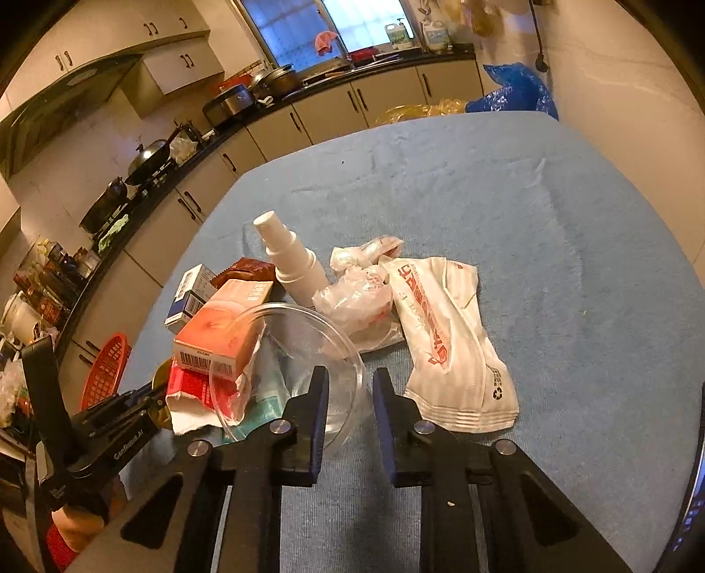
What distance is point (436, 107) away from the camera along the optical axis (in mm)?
665

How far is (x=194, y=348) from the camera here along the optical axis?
14.4 centimetres

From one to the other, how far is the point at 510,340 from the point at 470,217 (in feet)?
0.416

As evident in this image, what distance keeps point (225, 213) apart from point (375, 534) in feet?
1.658

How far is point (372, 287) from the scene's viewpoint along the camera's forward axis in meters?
0.158

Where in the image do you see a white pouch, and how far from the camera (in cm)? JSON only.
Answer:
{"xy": [449, 334], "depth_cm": 12.5}

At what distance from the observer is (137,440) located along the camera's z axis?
0.411 ft

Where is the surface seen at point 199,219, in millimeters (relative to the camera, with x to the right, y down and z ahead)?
(-698, -397, 1095)

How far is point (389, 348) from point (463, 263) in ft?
0.266

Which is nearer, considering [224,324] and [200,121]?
[224,324]

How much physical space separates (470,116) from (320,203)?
346mm

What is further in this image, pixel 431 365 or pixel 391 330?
pixel 391 330

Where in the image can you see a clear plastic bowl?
(304, 365)

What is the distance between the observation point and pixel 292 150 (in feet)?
4.912

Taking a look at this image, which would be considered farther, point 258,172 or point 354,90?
point 354,90

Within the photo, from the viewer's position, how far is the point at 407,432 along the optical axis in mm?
76

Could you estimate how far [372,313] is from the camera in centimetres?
15.9

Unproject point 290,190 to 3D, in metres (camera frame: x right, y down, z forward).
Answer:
(-0.090, -0.179, 0.392)

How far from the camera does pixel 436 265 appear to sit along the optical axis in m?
0.167
